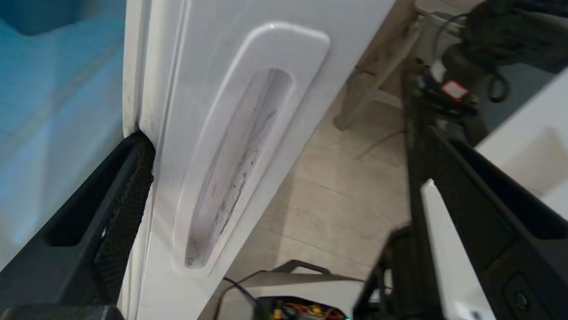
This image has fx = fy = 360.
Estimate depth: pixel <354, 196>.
around 181.2 centimeters
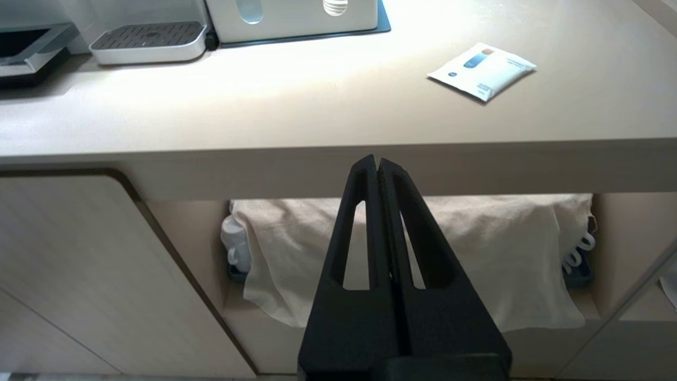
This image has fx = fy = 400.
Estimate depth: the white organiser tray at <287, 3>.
around 64.3 centimeters
